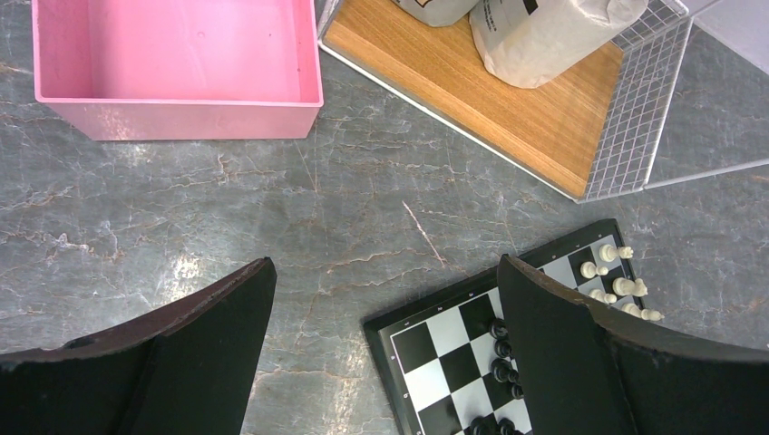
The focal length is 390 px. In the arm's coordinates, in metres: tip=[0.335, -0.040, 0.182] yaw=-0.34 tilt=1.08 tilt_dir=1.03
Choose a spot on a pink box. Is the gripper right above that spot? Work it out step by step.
Pink box: pixel (159, 68)
Where the gripper would land: (314, 275)
Gap right in the image ≈ -0.119 m
Gap up in the image ≈ 0.149 m
Image right, in the arm's axes = (cos(yaw), sin(yaw)) = (cos(-0.34), sin(-0.34)) = (0.943, -0.333)
Image up, in the arm's axes = (-sin(yaw), cos(yaw)) = (0.333, 0.943)
Move = gap right × image right + gap up × image up = -0.119 × (0.943, -0.333) + 0.149 × (0.333, 0.943) = (-0.063, 0.180) m
Goal = tip + move = (0.335, -0.040) + (-0.063, 0.180) = (0.272, 0.140) m
Length of the move = √((-0.063)² + 0.180²) = 0.191 m
Lined up (within 0.02 m)? 0.191 ≥ 0.02, so no
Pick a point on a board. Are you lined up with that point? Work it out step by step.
Board: pixel (431, 340)
Where the gripper would land: (314, 275)
Gap right in the image ≈ 0.093 m
Gap up in the image ≈ -0.053 m
Image right, in the arm's axes = (cos(yaw), sin(yaw)) = (cos(-0.34), sin(-0.34)) = (0.943, -0.333)
Image up, in the arm's axes = (-sin(yaw), cos(yaw)) = (0.333, 0.943)
Move = gap right × image right + gap up × image up = 0.093 × (0.943, -0.333) + (-0.053) × (0.333, 0.943) = (0.070, -0.081) m
Goal = tip + move = (0.335, -0.040) + (0.070, -0.081) = (0.405, -0.121) m
Length of the move = √(0.070² + (-0.081)²) = 0.107 m
Lined up (within 0.02 m)? 0.107 ≥ 0.02, so no
